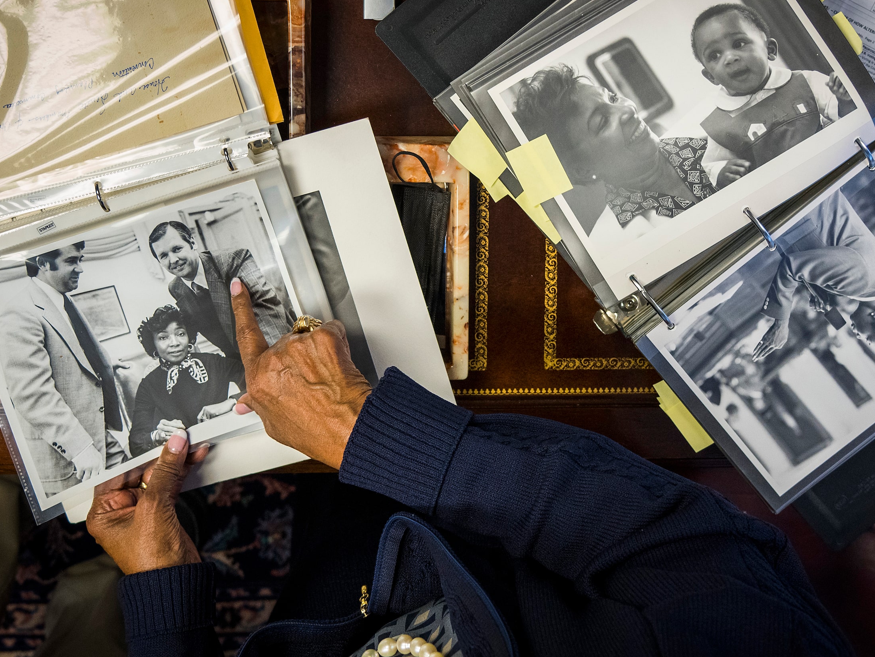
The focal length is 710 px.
For a two-finger grasp, how wide is the ribbed sweater cuff at [403, 442] (metres)? Roughly is fine.
0.08 meters
Can you tell whether the yellow sticky note at [538, 169] is broader than 0.1 meters?
no
The photo of three people at [130, 333] — how wide is it in reality (metres)? Roughly is fine.
0.26 meters
